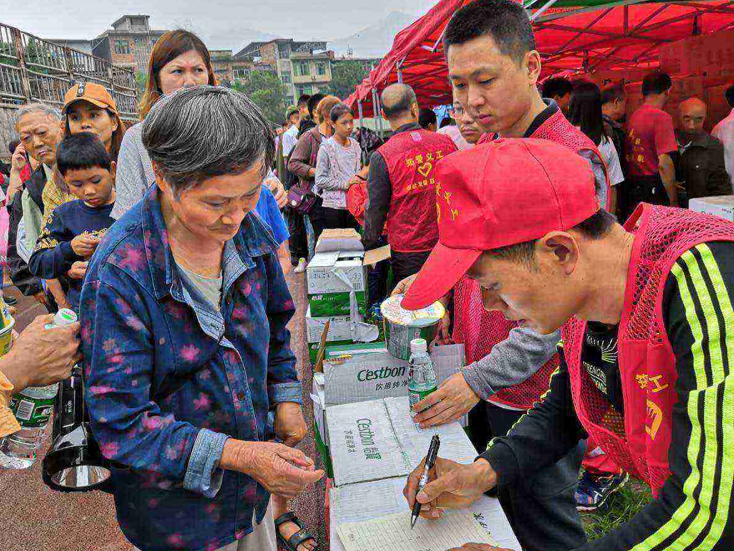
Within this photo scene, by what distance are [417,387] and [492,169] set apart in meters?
1.05

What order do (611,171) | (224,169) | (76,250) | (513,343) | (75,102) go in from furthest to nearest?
(611,171) > (75,102) > (76,250) > (513,343) > (224,169)

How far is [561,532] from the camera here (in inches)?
74.7

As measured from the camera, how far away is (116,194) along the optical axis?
2.49 m

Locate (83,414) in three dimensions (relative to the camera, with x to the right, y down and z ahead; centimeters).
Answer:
(-76, 37, 140)

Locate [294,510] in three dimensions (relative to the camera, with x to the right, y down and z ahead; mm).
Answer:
(-427, 1385, 3050)

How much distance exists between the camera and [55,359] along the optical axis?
133cm

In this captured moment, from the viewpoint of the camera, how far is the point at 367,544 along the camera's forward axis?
1.32m

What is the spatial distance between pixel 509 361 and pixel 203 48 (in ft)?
6.99

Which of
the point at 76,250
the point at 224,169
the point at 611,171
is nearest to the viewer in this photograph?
the point at 224,169

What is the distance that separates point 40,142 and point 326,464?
2.79 m

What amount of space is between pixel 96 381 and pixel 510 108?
184 cm

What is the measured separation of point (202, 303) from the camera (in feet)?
4.64

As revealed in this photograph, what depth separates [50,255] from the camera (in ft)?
9.00

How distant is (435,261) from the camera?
1.23m

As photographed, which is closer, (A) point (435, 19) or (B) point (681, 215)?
(B) point (681, 215)

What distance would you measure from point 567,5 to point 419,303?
345 cm

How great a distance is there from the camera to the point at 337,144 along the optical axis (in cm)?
634

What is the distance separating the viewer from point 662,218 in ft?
3.49

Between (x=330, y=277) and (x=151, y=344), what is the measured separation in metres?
1.71

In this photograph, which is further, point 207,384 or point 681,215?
point 207,384

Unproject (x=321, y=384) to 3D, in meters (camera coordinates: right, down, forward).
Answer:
(-0.23, 0.55, 2.64)

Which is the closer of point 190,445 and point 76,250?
point 190,445
